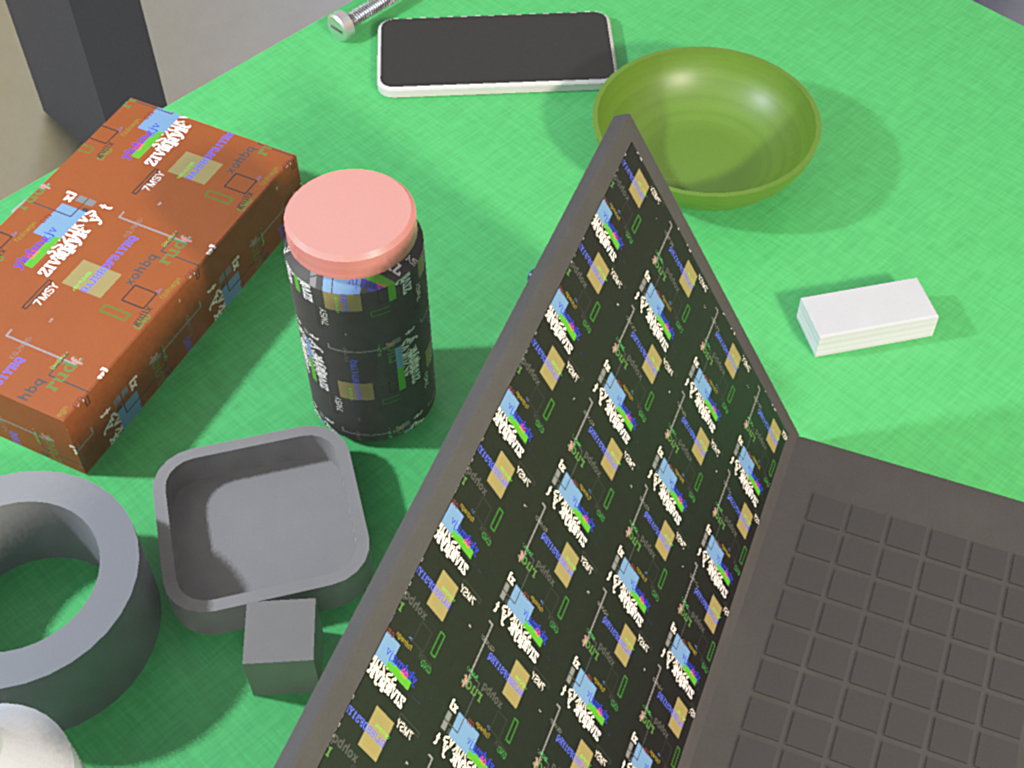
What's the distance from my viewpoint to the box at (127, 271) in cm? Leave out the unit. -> 71.6
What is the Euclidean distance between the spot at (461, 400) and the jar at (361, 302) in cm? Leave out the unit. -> 12.0
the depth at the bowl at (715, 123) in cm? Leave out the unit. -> 84.8
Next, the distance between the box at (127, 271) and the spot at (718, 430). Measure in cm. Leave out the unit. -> 31.8
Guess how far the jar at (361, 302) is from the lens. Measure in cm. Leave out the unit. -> 61.5
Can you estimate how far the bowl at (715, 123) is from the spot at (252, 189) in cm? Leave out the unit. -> 28.8
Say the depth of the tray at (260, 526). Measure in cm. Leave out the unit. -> 66.7
